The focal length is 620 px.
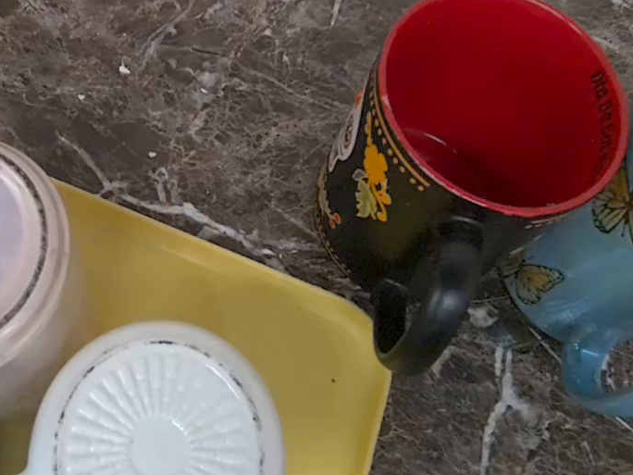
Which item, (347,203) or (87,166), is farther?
(87,166)

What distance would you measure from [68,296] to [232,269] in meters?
0.13

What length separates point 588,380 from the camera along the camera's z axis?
13.11 inches

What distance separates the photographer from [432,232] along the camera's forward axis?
0.901 ft

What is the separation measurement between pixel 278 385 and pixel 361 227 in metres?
0.09

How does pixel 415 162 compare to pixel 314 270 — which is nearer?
pixel 415 162

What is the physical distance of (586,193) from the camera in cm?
26.7

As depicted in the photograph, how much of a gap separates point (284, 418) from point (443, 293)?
0.354 feet

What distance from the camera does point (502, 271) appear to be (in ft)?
1.21

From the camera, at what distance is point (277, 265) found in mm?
344

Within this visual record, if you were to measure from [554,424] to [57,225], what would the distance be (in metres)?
0.27

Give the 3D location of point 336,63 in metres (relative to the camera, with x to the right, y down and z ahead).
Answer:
(0.009, -0.102, 0.404)

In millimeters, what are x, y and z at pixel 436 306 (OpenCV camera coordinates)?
(42, 25, 250)

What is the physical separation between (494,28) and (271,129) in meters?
0.13

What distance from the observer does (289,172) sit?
36.7 cm

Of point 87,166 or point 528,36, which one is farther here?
point 87,166

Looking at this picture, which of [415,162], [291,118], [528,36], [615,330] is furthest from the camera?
[291,118]

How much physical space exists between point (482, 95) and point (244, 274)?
0.486 feet

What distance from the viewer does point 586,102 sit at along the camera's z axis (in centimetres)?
30.2

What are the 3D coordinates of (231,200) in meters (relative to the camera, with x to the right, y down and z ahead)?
(-0.050, -0.019, 0.351)

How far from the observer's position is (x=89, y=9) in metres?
0.37

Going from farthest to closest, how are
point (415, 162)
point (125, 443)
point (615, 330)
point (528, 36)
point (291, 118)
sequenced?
point (291, 118) > point (615, 330) > point (528, 36) > point (415, 162) > point (125, 443)

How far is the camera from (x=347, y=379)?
325 millimetres
